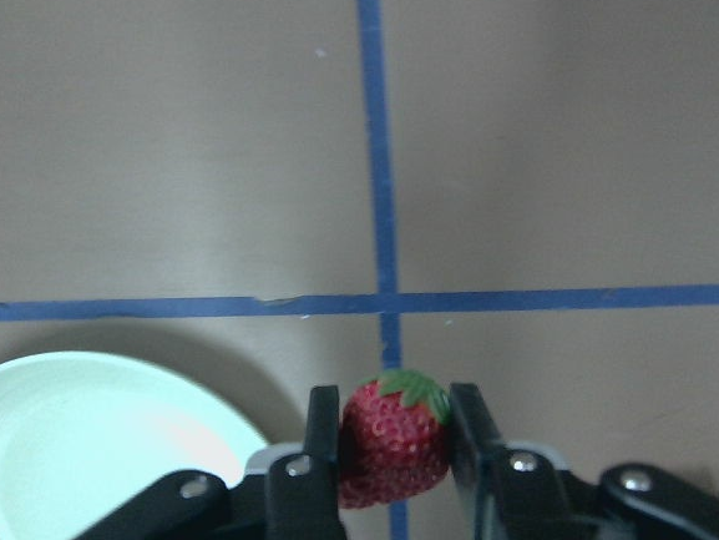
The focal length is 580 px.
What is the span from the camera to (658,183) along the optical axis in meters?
0.259

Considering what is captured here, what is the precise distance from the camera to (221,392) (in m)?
0.293

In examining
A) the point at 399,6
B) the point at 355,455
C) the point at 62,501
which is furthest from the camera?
the point at 62,501

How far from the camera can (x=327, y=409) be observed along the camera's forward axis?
13.9cm

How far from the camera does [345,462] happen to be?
145 millimetres

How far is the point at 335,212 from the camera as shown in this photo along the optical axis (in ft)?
0.882

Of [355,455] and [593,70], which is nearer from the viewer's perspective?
[355,455]

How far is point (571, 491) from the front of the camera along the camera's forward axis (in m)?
0.110

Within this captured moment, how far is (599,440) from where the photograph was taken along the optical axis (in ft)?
0.954

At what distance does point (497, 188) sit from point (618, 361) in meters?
0.103

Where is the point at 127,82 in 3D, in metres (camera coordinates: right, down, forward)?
(-0.103, -0.083, 0.259)

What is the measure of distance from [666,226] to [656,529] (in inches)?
7.92

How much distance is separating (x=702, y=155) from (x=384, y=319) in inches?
6.21

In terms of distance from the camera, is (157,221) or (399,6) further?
(157,221)

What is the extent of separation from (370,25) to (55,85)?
14.3 cm

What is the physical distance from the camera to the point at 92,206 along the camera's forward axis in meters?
0.273

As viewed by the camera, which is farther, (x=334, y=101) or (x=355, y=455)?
(x=334, y=101)

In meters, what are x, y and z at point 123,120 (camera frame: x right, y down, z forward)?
(-0.106, -0.067, 0.263)

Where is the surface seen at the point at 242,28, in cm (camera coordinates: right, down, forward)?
(-5.0, -10.4, 25.1)

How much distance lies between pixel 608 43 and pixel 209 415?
0.243m

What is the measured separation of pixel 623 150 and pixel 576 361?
100 mm

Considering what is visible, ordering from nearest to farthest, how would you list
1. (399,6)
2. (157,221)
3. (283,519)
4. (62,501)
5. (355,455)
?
(283,519) → (355,455) → (399,6) → (157,221) → (62,501)

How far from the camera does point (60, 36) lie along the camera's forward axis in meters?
0.255
